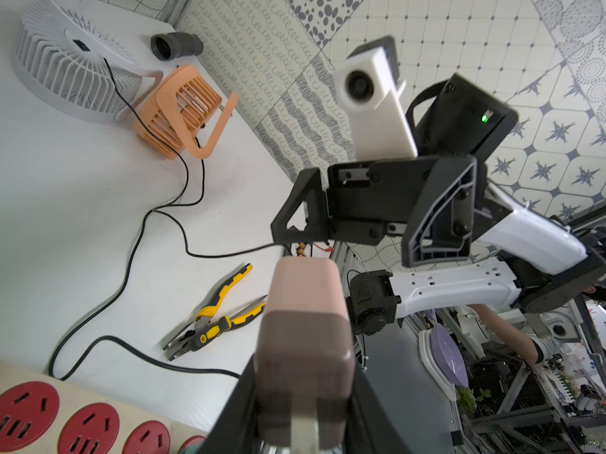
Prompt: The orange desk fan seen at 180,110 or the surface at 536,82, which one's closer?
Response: orange desk fan seen at 180,110

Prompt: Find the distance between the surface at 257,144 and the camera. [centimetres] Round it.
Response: 69

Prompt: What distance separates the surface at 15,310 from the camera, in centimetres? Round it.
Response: 22

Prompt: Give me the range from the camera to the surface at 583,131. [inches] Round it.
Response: 21

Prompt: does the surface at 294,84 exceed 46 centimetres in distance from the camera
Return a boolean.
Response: true

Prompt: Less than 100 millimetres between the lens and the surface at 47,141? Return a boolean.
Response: false

